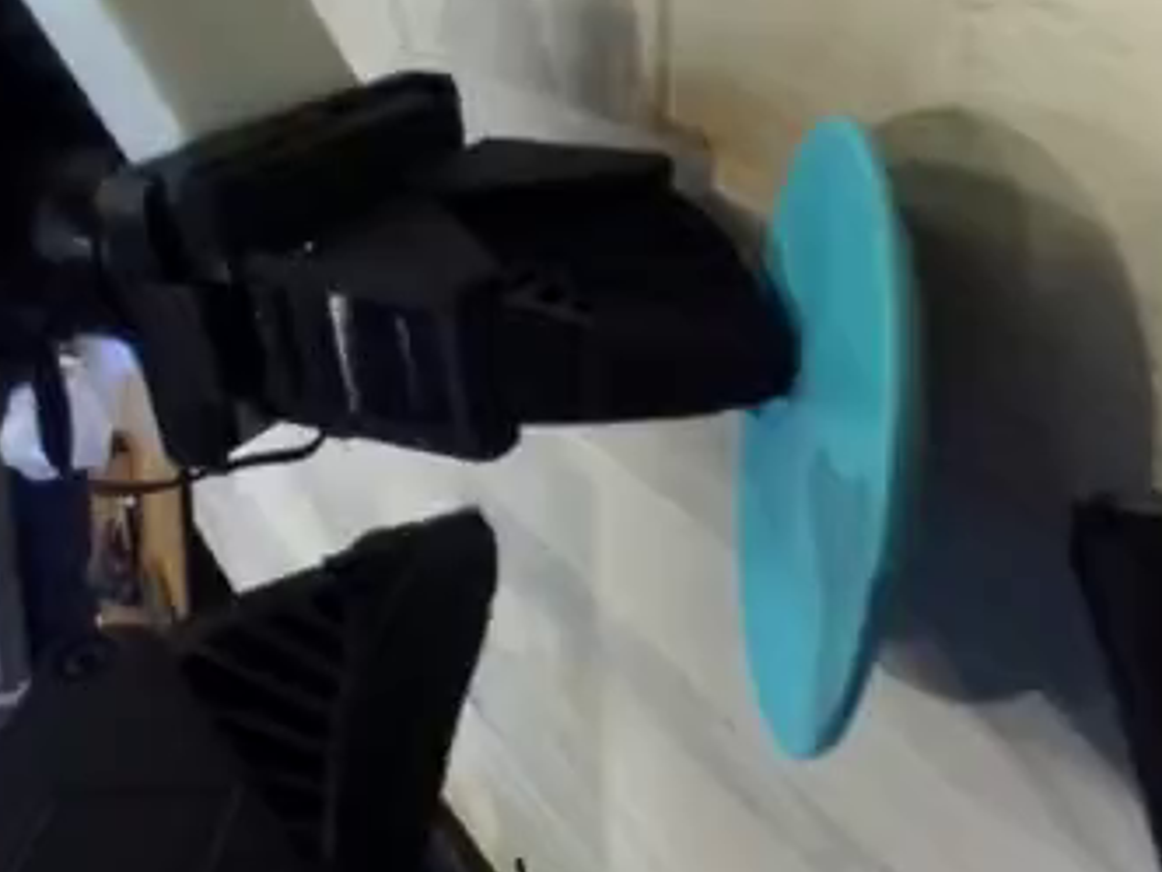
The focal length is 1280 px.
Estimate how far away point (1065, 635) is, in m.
0.224
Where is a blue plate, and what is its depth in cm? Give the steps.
Position in the image: (824, 474)
Endpoints: (804, 755), (853, 123)
Apparent size = sqrt((853 - 804)^2 + (755 - 123)^2) = 634 px
True size ≈ 10.6 cm
Distance = focal length * true size / apparent size = 1280 * 10.6 / 634 = 21.4 cm
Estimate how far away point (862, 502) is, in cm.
20.1
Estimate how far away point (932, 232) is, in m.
0.238
